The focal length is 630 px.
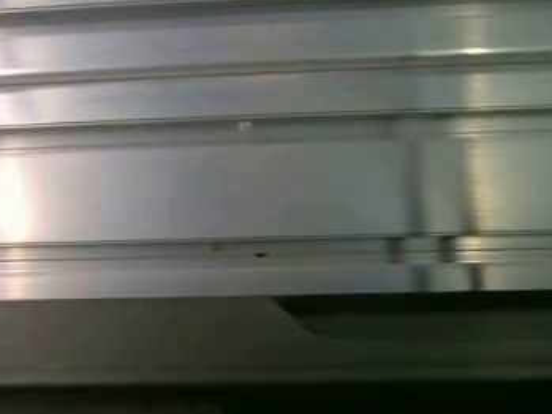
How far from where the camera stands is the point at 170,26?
8.08 inches

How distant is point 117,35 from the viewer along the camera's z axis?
0.669ft

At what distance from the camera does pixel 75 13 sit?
202 millimetres

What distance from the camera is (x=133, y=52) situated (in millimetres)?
205

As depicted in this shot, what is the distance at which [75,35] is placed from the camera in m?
0.203

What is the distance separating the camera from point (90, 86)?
0.678ft

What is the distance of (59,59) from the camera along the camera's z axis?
203mm
